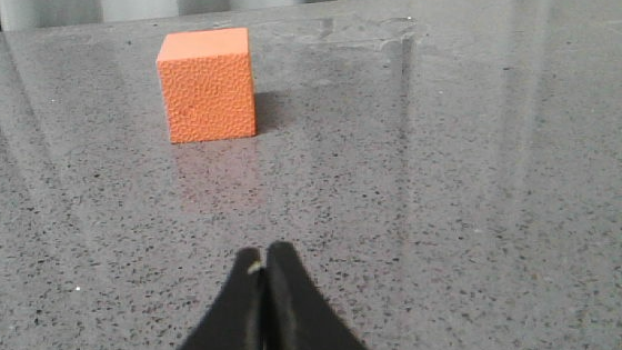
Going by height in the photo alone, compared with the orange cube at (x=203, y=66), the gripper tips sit lower.
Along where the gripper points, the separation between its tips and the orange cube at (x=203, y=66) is 0.245 meters.
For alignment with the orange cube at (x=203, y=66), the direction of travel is left.
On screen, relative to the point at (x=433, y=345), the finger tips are higher.
